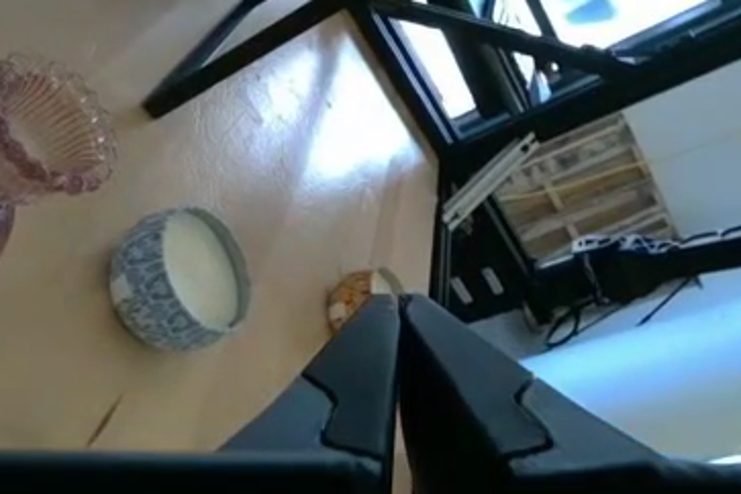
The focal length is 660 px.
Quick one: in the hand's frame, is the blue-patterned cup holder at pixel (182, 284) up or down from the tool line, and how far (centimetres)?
6.8 cm down.
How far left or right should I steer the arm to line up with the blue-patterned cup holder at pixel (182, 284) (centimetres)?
7.2 cm left.
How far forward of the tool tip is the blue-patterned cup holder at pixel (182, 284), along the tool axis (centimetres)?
14.8 cm.
